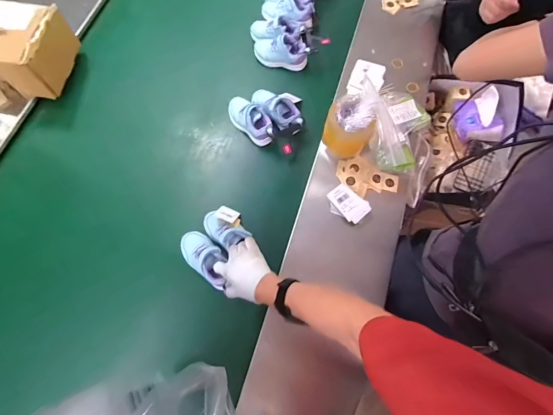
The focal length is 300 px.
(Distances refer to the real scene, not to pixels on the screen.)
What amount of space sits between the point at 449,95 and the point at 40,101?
3.776 feet

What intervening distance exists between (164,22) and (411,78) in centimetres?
83.5

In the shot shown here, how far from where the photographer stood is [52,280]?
0.84m

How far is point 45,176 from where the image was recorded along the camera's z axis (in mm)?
798

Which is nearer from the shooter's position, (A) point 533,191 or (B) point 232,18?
(A) point 533,191

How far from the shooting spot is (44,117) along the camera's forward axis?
0.80 metres

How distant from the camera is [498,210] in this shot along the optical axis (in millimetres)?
451

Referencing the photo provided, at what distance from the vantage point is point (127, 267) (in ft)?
3.05

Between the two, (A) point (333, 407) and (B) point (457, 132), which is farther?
(B) point (457, 132)

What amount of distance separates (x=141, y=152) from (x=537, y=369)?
110.2 cm

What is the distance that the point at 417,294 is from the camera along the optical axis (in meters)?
0.56

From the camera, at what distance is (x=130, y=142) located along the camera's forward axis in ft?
3.26

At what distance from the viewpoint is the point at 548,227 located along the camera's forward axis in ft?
1.30

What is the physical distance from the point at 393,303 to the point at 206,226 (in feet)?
1.47

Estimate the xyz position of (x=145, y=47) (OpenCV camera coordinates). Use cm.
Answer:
(-44.6, -54.2, 101.7)

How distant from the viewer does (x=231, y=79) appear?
1189 mm

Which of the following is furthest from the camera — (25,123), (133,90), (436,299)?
(133,90)

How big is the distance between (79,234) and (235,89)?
0.77 m

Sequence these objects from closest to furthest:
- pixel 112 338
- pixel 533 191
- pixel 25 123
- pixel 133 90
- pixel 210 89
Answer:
pixel 533 191
pixel 25 123
pixel 112 338
pixel 133 90
pixel 210 89

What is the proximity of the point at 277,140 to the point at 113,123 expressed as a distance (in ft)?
1.85

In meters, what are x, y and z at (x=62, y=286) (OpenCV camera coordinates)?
(-0.603, 0.221, 0.843)

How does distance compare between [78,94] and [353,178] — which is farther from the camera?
[78,94]

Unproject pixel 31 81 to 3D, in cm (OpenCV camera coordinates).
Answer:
(-59.0, -30.5, 72.3)
